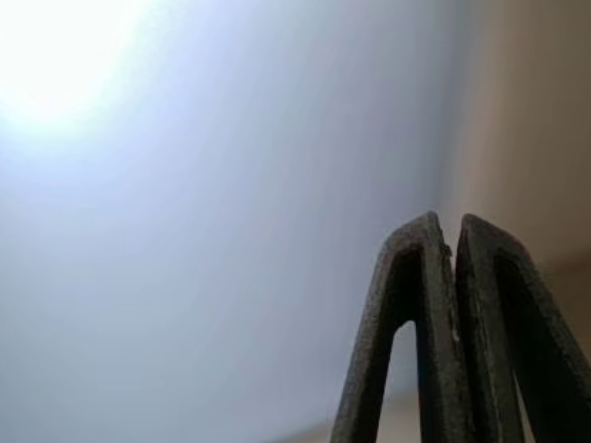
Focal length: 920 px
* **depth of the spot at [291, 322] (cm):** 103.7
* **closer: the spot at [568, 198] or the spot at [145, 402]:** spot at [145, 402]
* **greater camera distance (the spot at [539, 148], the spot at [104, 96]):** spot at [539, 148]
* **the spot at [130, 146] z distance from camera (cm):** 81.3
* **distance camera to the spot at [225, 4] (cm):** 76.6
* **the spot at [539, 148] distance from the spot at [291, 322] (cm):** 38.9
